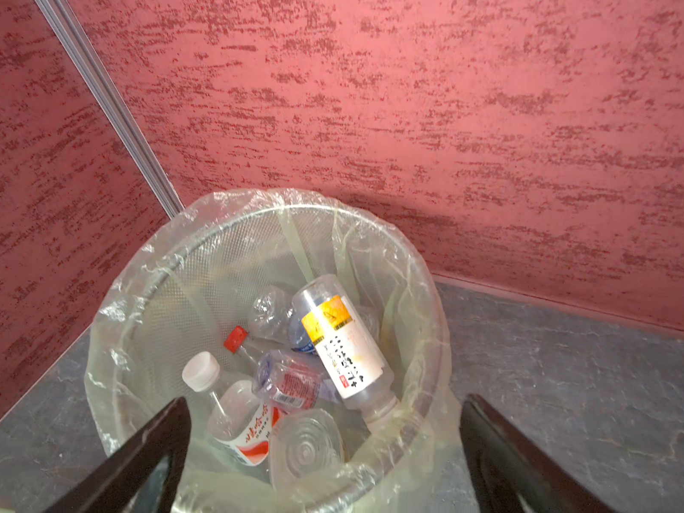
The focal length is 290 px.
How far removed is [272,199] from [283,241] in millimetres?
52

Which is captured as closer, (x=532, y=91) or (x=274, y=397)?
(x=274, y=397)

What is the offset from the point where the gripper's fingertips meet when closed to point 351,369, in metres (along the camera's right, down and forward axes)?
(0.016, 0.052, 0.184)

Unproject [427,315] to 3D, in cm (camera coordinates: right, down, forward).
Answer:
(6.4, 4.2, 22.7)

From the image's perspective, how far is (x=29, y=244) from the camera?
50.1 cm

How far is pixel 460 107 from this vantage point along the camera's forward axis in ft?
1.243

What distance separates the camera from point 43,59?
0.468m

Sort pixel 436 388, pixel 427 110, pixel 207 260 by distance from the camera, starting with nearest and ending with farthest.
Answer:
pixel 436 388 < pixel 207 260 < pixel 427 110

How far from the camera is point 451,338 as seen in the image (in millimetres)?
512

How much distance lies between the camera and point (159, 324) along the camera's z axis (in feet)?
0.874

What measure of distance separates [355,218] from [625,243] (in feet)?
1.345

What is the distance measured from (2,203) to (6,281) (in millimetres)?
134

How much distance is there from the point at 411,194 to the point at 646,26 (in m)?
0.288

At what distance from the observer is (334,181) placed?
53.4cm

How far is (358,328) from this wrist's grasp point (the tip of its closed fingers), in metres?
0.203

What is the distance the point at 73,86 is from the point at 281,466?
72.3 cm

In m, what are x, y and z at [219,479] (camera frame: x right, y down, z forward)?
(-0.079, 0.132, 0.181)

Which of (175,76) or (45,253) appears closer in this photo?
(175,76)

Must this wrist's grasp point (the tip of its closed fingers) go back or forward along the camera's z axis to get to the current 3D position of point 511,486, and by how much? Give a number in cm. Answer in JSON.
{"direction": "back", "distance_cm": 1.9}

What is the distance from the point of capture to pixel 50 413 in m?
0.471

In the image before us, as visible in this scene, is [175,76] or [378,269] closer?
[378,269]

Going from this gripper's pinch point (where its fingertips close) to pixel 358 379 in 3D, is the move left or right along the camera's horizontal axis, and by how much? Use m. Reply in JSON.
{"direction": "right", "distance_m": 0.023}

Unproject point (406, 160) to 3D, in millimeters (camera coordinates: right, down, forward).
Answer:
(98, -140, 455)

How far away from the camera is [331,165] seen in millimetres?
510

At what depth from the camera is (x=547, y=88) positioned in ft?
1.109

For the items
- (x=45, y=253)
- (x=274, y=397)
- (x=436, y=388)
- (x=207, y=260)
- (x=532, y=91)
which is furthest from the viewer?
(x=45, y=253)

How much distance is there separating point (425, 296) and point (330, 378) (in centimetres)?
14.4
